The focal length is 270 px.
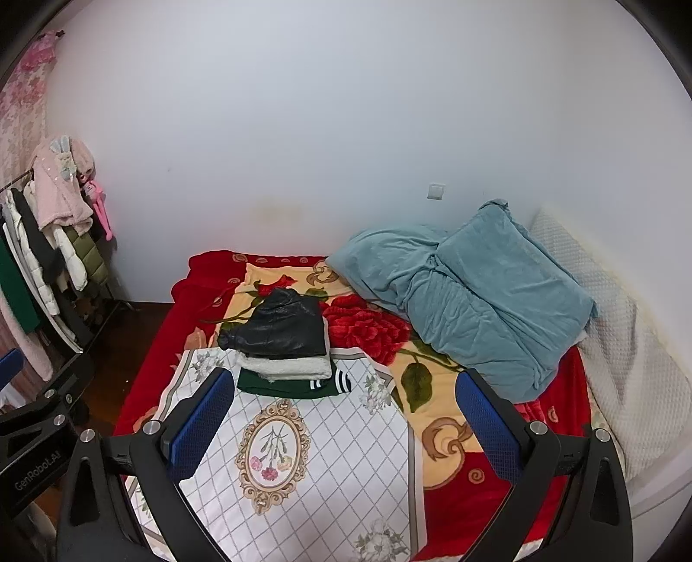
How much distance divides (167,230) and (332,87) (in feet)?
4.45

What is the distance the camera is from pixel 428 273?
44.82 inches

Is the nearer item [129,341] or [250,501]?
[250,501]

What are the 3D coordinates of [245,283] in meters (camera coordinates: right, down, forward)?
(-0.565, -0.033, 1.384)

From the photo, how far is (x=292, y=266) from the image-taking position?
60.46 inches

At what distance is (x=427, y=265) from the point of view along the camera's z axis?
1144 mm

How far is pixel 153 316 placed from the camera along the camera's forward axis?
1.63 meters

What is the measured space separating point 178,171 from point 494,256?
178.3 cm

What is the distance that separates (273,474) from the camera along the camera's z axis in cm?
66.1

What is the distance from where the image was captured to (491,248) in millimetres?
1099

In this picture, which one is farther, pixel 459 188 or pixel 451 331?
pixel 459 188

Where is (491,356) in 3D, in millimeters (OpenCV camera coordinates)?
(588, 274, 949)

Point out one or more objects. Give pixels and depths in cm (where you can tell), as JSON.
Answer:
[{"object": "red floral blanket", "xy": [368, 328], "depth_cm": 115.6}, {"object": "crumpled teal quilt", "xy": [471, 294], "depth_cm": 105.7}, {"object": "white diamond-pattern cloth", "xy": [302, 471], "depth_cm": 68.7}, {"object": "white padded headboard", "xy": [626, 346]}, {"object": "black leather garment", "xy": [279, 328], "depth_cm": 93.2}]

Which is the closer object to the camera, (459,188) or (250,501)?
(250,501)

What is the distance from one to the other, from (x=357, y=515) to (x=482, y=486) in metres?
0.41

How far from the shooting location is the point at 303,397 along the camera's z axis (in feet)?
2.95

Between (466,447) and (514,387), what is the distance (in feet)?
1.12

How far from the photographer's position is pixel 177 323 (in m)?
1.06
